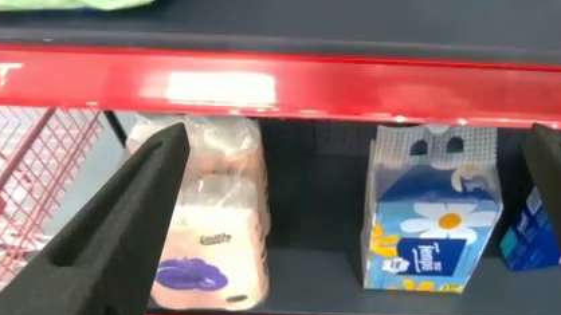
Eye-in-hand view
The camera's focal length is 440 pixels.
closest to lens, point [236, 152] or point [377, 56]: point [377, 56]
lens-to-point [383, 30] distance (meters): 0.27
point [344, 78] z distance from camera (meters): 0.26
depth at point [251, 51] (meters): 0.26
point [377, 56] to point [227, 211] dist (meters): 0.26
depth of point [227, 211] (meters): 0.46
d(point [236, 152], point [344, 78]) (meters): 0.29
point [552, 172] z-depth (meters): 0.11
